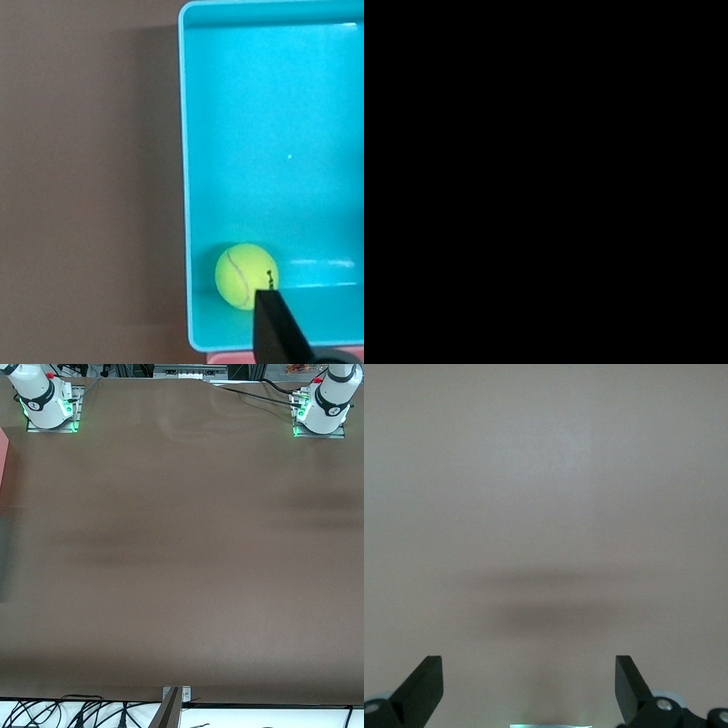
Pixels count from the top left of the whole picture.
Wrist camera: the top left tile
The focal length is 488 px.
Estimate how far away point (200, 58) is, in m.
0.52
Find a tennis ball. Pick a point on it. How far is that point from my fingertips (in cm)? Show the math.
Where the fingertips would meet: pixel (115, 300), depth ≈ 16.4 cm
Tennis ball: pixel (245, 276), depth ≈ 48.0 cm
Forward = object depth - fingertip depth = 48.0 - 16.4 = 31.6 cm
Right of the fingertips ≈ 10.8 cm
Down from the fingertips ≈ 9.2 cm
Distance = √(forward² + right² + down²) = √(31.6² + 10.8² + 9.2²) = 34.6 cm
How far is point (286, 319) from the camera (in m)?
0.13
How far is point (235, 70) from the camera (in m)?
0.52
